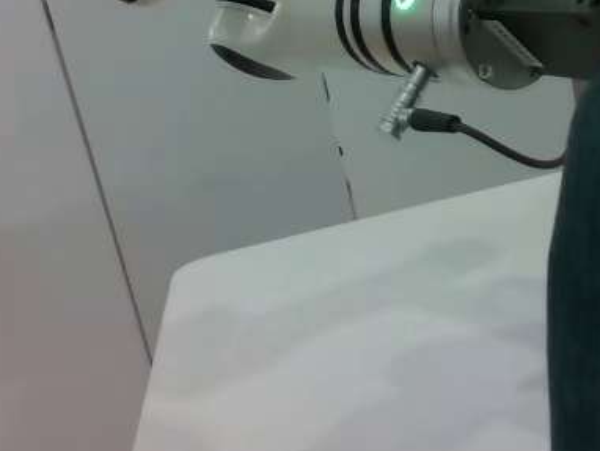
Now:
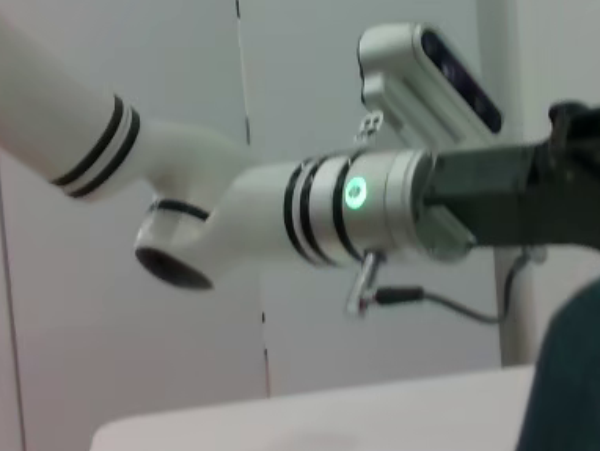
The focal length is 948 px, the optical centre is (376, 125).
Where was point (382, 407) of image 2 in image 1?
[460, 221]
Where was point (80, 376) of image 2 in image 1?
[172, 222]
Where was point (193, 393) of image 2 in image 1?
[284, 227]
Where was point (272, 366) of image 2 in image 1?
[356, 194]
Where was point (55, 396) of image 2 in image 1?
[152, 243]
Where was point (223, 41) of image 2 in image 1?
out of view
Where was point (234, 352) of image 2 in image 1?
[317, 185]
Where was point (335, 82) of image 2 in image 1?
out of view
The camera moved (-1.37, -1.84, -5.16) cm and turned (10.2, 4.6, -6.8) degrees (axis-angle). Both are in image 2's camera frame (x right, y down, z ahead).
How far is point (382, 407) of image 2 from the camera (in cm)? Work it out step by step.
In image 1: (460, 221)
Lens distortion: small
With the camera's turn undone = (460, 221) rotated by (-10.2, -4.6, 6.8) degrees = (363, 401)
Parallax in x = 363 - 382 = -19 px
Pixels from centre = 363 - 376 = -13 px
Depth = (focal length * move right - pixels from centre * move ahead) / parallax = (948 * (-1.37) - (-13) * (-5.16)) / (-19) = (-1298.76 - 67.08) / (-19) = -1365.84 / (-19) = 71.9 cm
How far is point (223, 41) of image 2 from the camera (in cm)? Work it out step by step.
In image 1: out of view, so can't triangulate
Depth ≈ 152.6 cm
